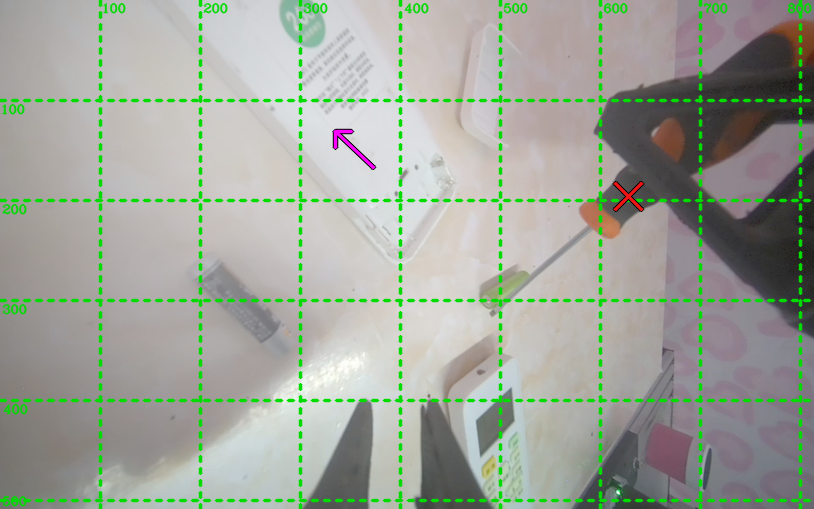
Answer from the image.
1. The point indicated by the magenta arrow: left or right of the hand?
Measured against the claw, the point indicated by the magenta arrow lies left.
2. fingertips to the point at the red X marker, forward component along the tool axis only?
Projected onto the approach axis, the distance from the fingertips to the point at the red X marker comes to 5.6 centimeters.
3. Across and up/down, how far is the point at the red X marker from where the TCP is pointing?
Relative to where the gripper currently aims, the point at the red X marker lies 10.1 centimeters to the right and 5.4 centimeters up.
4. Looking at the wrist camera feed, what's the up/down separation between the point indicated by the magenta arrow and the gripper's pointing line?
Looking through the wrist camera, the vertical separation between the gripper's forward line and the point indicated by the magenta arrow is 7.9 centimeters up.
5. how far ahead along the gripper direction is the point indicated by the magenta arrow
The forward distance from the fingertips along the gripper's pointing direction to the point indicated by the magenta arrow is 4.8 centimeters.
